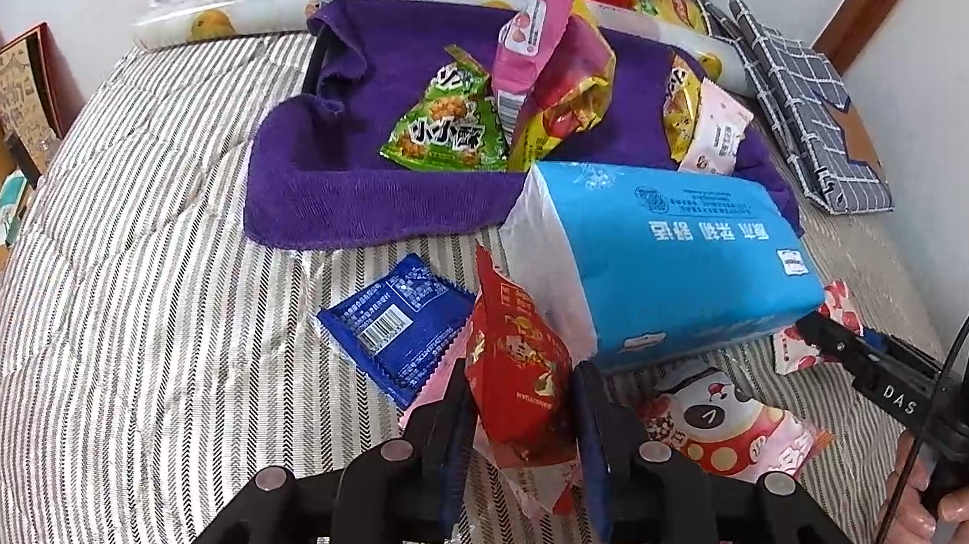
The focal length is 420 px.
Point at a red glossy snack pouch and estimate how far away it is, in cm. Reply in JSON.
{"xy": [515, 360], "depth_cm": 9.7}
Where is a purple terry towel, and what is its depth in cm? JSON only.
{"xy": [319, 183], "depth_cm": 15.9}
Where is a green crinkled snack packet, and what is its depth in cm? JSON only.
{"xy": [451, 131], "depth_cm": 20.6}
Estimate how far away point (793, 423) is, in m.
0.14
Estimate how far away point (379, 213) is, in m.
0.18
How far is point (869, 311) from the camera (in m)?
0.29
